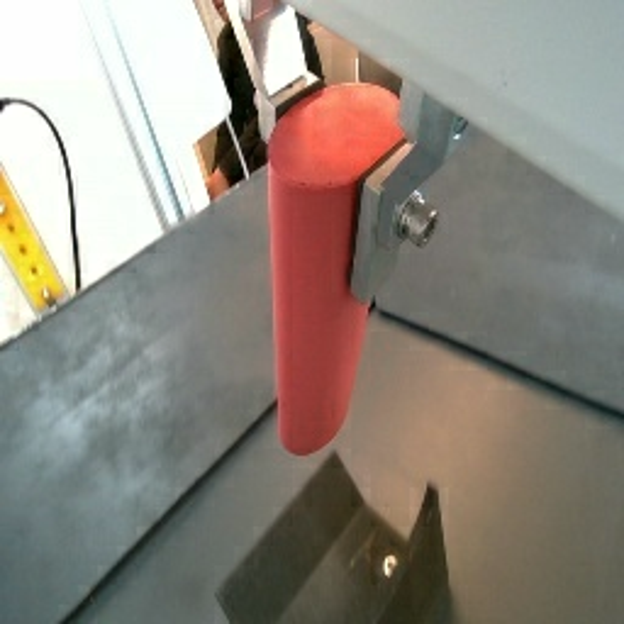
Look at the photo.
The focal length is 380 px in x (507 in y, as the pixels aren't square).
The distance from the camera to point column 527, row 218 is 374 mm.
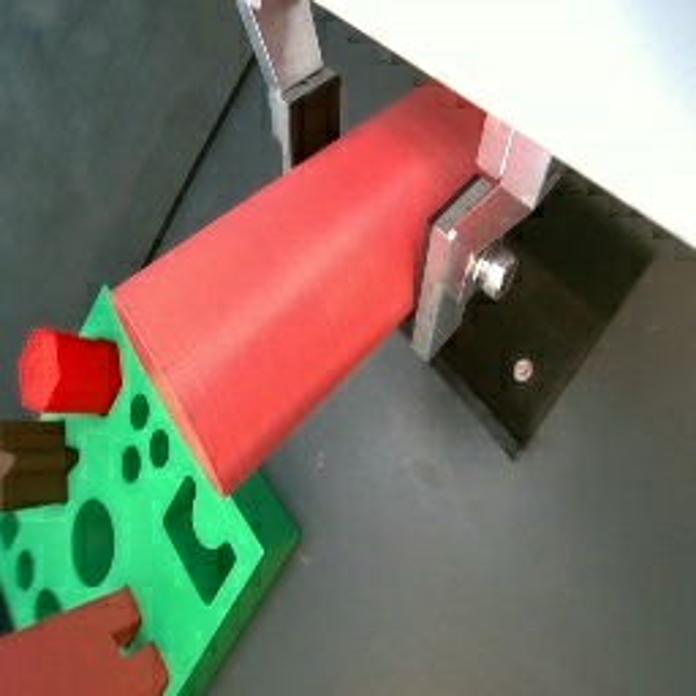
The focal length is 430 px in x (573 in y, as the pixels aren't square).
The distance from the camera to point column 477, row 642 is 266 mm.
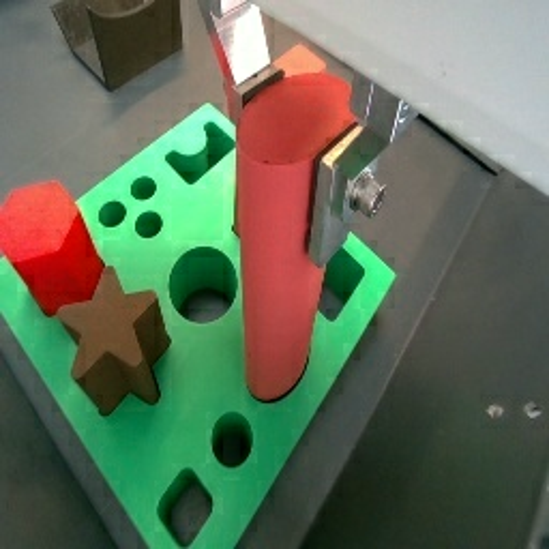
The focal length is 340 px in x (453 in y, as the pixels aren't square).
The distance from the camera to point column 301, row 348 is 193 mm.
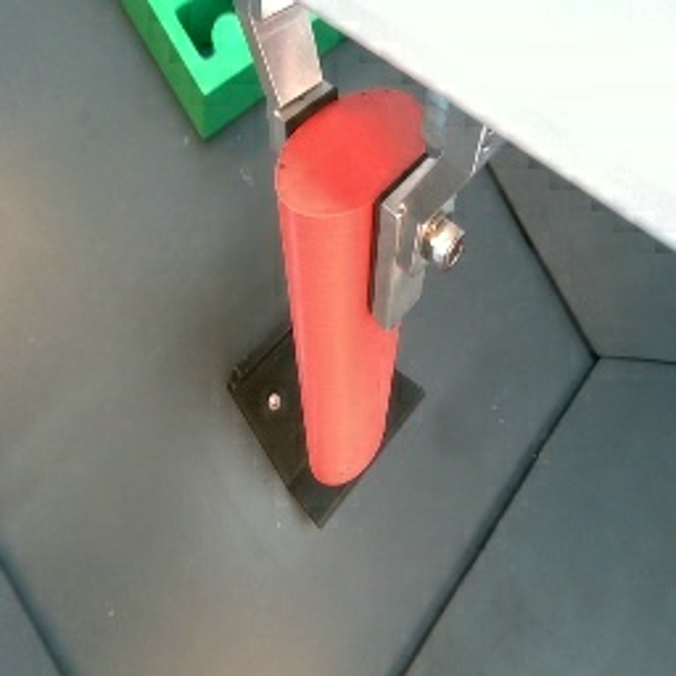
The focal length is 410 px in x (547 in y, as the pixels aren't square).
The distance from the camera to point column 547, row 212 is 432 mm.
